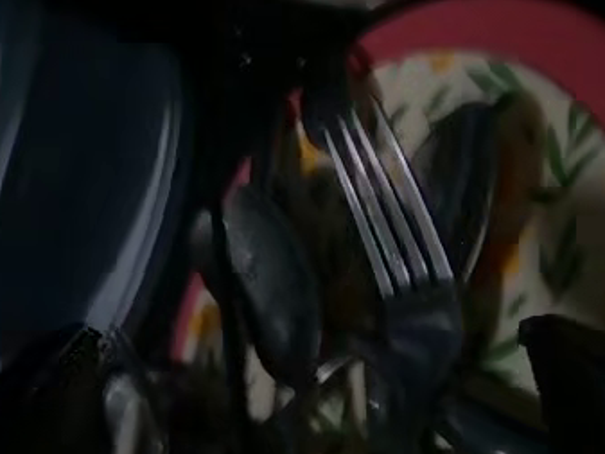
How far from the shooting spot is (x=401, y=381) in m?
0.170

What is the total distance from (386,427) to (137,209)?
254 millimetres

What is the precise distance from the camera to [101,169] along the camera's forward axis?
393mm

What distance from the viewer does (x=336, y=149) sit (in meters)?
0.215

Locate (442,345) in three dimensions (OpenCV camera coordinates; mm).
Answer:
(30, 26, 162)

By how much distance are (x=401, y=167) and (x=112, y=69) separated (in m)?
0.264

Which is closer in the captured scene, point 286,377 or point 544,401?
point 544,401

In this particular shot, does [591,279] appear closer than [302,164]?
Yes

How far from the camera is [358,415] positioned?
0.613 ft

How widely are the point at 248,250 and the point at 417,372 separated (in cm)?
8.2

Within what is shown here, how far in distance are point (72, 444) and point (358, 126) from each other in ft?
0.468

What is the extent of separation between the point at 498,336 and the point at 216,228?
128 millimetres

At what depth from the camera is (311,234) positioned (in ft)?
0.757

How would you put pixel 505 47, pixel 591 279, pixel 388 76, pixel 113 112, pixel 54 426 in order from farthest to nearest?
pixel 113 112 → pixel 388 76 → pixel 505 47 → pixel 591 279 → pixel 54 426

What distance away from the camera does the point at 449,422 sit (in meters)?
0.157

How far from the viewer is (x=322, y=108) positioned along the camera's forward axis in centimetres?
22.5

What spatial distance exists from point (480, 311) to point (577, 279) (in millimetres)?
25

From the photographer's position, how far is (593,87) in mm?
154

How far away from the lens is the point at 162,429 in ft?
0.875

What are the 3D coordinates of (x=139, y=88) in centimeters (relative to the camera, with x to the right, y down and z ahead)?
(-9.2, -7.8, 40.6)

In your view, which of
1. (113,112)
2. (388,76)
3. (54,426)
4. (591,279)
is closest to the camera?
(54,426)

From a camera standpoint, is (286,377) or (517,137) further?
(286,377)

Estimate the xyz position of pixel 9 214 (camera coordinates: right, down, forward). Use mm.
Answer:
(-151, -7, 366)
